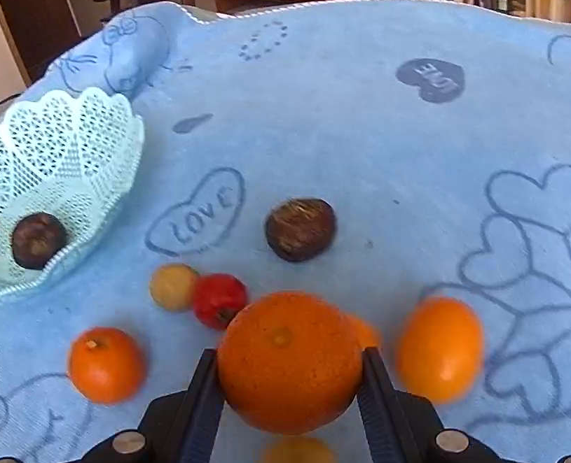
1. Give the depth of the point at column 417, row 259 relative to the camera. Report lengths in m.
0.223 m.
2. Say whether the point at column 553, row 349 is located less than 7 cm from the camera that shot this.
No.
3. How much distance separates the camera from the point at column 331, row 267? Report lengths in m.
0.232 m.
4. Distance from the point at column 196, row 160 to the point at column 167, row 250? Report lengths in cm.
9.0 cm.
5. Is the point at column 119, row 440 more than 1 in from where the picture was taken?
Yes.
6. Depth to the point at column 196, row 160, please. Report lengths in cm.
32.3 cm.
